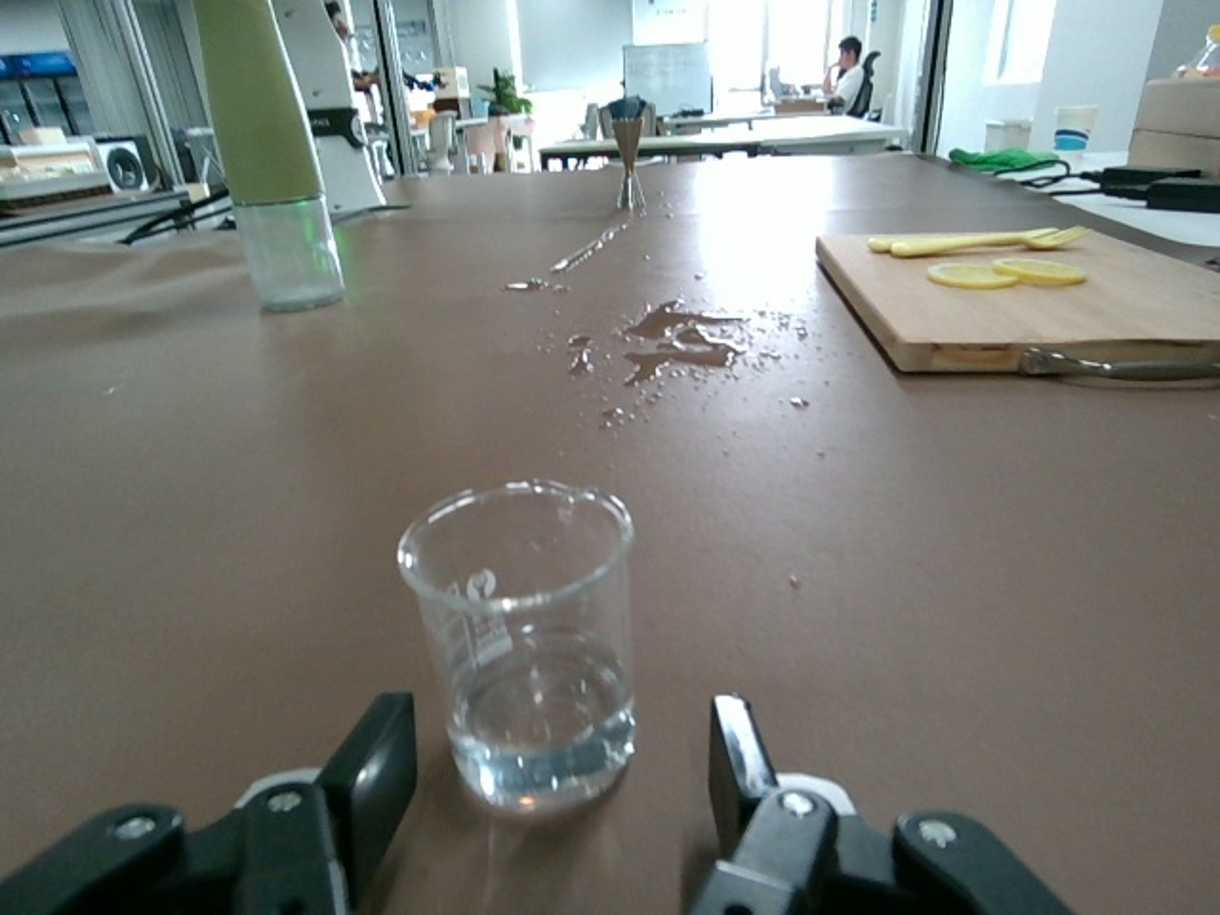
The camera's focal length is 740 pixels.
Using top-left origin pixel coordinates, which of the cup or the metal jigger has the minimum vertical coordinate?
The metal jigger

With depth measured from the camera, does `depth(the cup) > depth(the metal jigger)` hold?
No

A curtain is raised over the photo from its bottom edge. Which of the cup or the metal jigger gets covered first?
The cup

